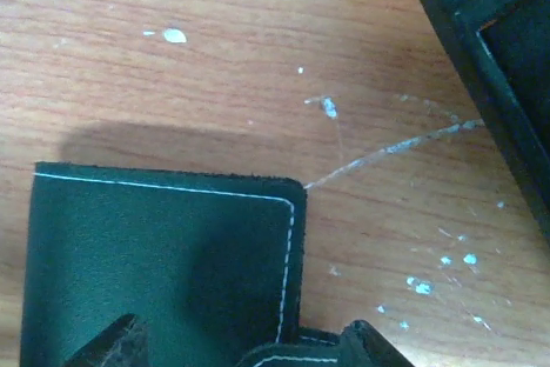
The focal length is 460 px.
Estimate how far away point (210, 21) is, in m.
0.133
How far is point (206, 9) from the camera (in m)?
0.133
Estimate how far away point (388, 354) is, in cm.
7.4
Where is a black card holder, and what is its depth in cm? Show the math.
Location: (196, 253)
Endpoints: (23, 308), (296, 327)
Apparent size = sqrt((296 - 23)^2 + (327 - 308)^2) = 274 px
Real size ≈ 7.3 cm
Depth = focal length * real size / apparent size = 460 * 7.3 / 274 = 12.3 cm
